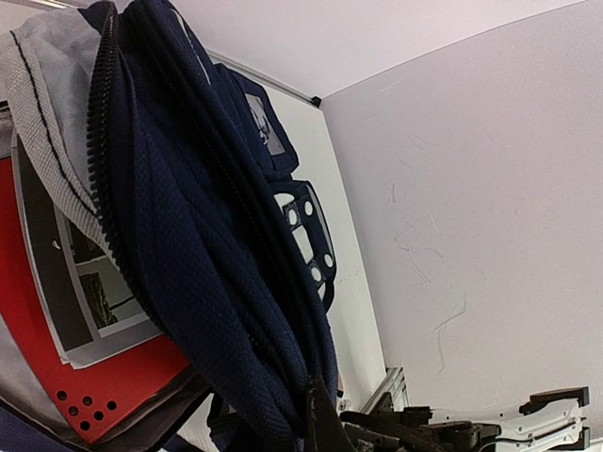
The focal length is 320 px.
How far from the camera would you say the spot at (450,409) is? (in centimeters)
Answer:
66.7 centimeters
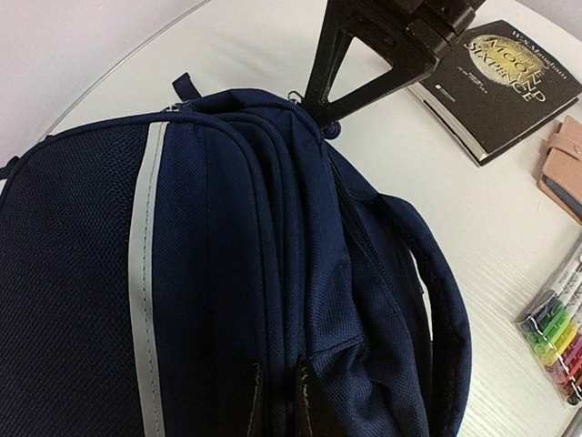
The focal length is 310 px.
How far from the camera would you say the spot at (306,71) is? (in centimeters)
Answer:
32.2 centimeters
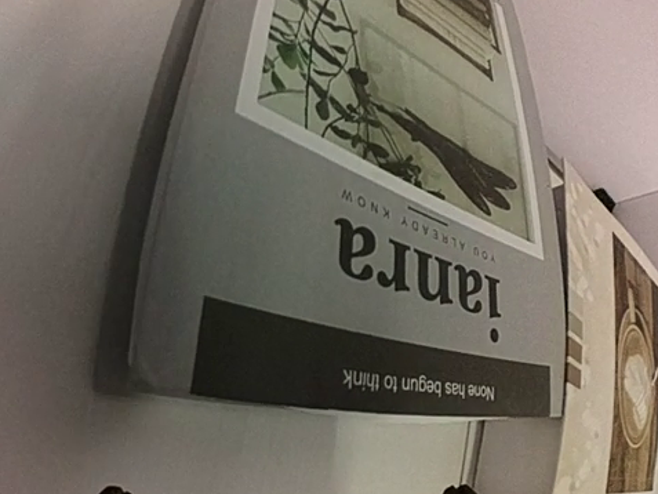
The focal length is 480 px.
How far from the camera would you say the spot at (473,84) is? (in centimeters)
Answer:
17.5 centimeters
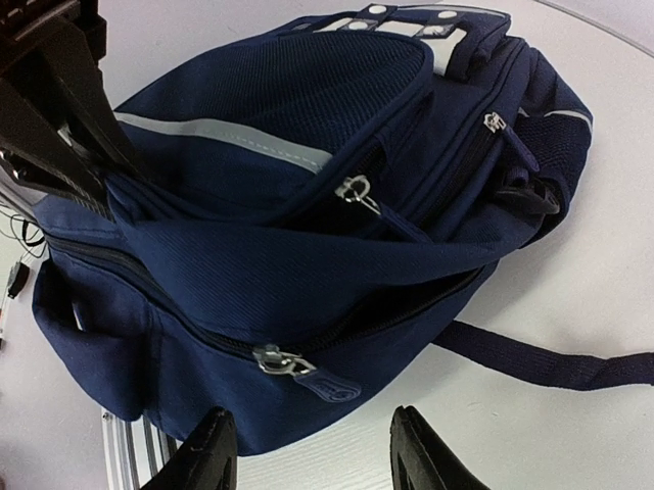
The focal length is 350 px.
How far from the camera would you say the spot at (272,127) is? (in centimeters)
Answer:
13.3 centimeters
